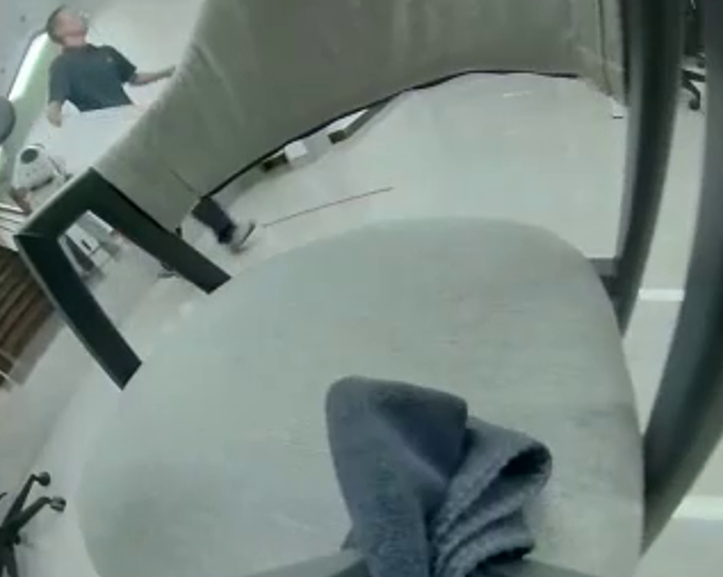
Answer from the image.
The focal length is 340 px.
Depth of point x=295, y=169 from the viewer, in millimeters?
Roughly 2842 millimeters.
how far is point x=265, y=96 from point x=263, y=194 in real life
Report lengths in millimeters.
Roughly 2462 millimeters in a straight line.
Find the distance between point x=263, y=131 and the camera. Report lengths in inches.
It's about 15.8 inches away.
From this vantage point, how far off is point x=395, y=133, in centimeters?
That's 245.2 centimeters.
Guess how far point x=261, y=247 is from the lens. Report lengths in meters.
The camera is 1.867 meters from point x=261, y=247.
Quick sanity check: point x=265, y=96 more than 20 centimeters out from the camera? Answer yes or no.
Yes.
